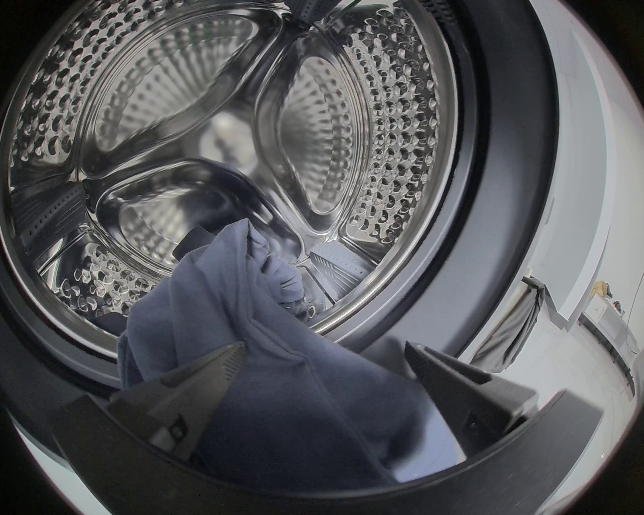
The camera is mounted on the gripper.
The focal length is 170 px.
distance from the steel drum at 202,134 to the spot at 445,207 is roughly 28.4 cm
Of the spot at 255,182 and the steel drum at 202,134, the one sitting further away is the spot at 255,182.
The spot at 175,189 sits 19.3 cm from the camera.
The z-distance from the camera to the spot at 288,274 is 27.3 cm.
The camera is separated from the spot at 445,207 by 10.7 cm.
